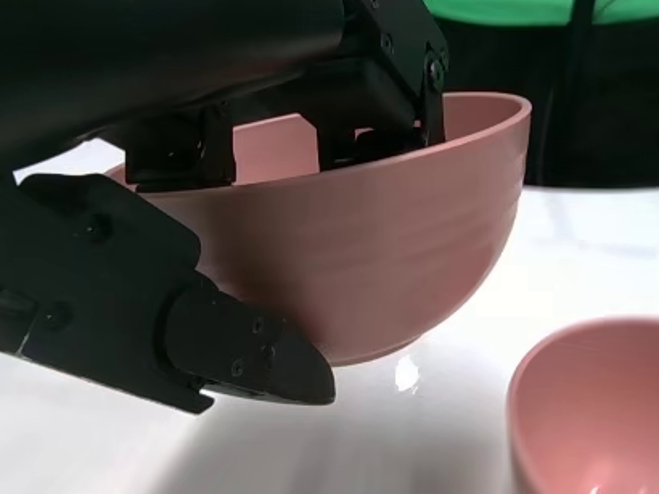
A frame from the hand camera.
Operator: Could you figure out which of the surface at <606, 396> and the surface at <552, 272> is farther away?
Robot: the surface at <552, 272>
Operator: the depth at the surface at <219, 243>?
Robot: 5.0 inches
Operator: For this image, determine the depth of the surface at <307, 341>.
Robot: 5.2 inches
